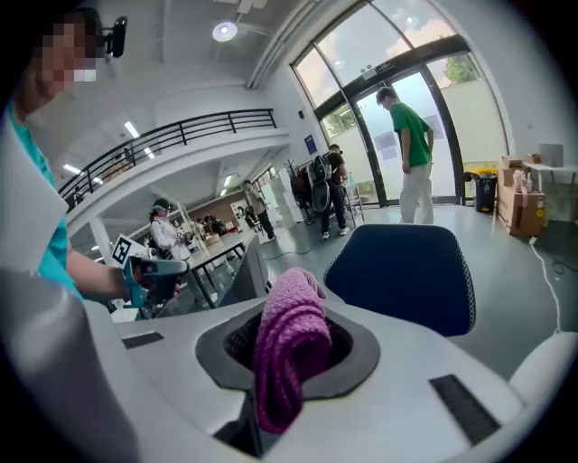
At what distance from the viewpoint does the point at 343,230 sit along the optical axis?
2.221 meters

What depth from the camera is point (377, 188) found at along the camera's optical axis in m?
2.582

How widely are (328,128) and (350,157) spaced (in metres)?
0.933

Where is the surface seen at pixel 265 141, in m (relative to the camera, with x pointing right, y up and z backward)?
(-0.669, 2.313, -3.187)

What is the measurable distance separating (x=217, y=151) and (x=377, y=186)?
3578 millimetres

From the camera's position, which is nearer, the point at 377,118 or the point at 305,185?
the point at 377,118

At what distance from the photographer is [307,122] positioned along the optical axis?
277.7cm

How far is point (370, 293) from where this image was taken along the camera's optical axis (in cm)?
35.0

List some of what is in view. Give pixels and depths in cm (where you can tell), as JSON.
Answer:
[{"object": "chair", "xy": [406, 271], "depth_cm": 27.5}, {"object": "cloth", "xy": [289, 353]}]

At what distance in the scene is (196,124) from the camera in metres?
2.335

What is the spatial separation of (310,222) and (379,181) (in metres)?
1.934

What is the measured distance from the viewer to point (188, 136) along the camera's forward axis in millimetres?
2297

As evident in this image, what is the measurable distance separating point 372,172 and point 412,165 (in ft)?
5.647

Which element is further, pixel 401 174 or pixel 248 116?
pixel 248 116

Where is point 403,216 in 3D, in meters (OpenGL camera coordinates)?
(1.282, 0.147, -1.299)

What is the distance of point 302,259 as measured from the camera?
6.585ft

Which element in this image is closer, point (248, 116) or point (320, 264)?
point (320, 264)

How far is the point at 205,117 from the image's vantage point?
2374 millimetres
